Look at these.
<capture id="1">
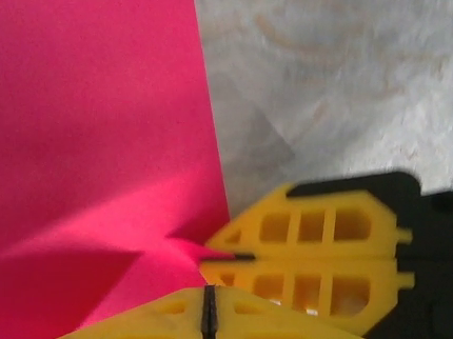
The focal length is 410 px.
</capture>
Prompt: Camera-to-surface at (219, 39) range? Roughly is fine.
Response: Approximately 128 mm

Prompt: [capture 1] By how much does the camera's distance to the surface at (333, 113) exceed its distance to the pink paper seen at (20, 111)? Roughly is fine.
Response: Approximately 79 mm

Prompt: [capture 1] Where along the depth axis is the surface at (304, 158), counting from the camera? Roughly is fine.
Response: Approximately 169 mm

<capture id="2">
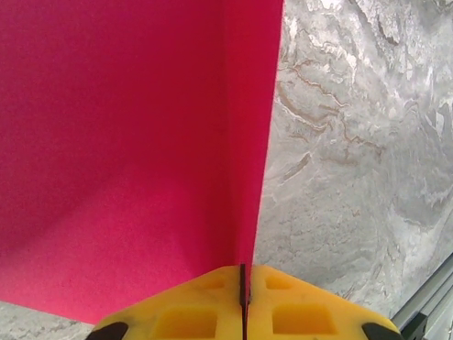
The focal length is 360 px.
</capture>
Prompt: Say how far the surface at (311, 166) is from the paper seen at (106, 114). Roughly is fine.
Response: Approximately 128 mm

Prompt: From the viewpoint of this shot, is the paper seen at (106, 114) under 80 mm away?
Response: No

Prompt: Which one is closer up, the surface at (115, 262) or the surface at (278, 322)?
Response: The surface at (278, 322)

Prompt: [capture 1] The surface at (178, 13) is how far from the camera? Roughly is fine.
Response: Approximately 116 mm

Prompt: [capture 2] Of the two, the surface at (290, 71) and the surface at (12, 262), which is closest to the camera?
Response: The surface at (12, 262)

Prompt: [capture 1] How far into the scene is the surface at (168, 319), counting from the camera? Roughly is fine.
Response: Approximately 73 mm

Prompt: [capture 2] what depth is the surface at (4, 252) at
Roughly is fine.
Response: Approximately 103 mm

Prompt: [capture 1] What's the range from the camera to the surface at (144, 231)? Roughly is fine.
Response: Approximately 128 mm

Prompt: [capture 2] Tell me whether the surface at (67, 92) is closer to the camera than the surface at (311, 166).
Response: Yes

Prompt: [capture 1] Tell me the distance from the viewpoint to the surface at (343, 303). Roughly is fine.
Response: Approximately 116 mm

